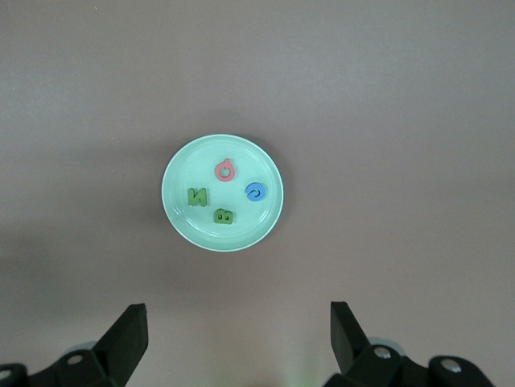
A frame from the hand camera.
In the end effector's frame, the mint plate at pixel (222,192)'s up/down displacement from the approach line is 0.8 in up.
The arm's lateral step to align the jaws with the mint plate at pixel (222,192) is 1.9 in to the left.
Measured along the approach axis, the fingertips are short of the mint plate at pixel (222,192) by 14.6 in.
